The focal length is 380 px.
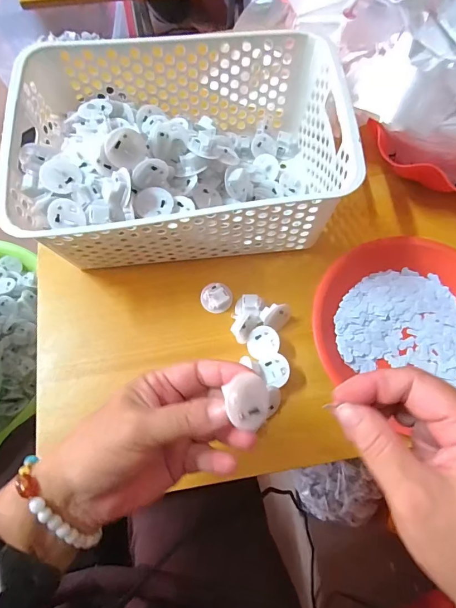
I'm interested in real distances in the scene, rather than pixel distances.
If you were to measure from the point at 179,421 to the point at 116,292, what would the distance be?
220 millimetres

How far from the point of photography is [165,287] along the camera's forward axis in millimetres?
408

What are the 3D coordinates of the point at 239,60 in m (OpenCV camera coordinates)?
(0.012, -0.255, 0.403)

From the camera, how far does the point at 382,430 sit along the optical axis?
7.76 inches

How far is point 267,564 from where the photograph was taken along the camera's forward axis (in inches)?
13.62

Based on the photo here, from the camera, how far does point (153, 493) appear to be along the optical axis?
24.8cm

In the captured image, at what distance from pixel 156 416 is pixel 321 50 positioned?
15.11 inches

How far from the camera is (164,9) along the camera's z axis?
118.2cm

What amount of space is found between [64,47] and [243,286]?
0.289 meters

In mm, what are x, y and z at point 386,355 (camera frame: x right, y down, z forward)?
(156, 51, 378)

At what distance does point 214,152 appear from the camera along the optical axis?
14.64 inches

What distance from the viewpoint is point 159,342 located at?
1.284 ft

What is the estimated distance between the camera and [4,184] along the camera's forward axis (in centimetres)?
31.8

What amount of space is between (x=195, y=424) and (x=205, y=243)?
0.202 meters

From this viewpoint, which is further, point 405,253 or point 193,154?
point 405,253

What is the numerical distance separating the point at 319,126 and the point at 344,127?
0.236 ft

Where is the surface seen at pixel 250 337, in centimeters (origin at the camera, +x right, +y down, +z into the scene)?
(2.2, 3.3, 37.3)

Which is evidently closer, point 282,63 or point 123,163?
point 123,163

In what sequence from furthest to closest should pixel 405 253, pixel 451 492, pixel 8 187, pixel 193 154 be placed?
pixel 405 253
pixel 193 154
pixel 8 187
pixel 451 492

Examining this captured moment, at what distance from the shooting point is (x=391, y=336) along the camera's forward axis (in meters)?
0.385

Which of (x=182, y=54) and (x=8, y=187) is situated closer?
(x=8, y=187)

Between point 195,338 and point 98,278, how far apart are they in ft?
0.401

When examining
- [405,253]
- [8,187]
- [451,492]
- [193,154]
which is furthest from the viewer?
[405,253]
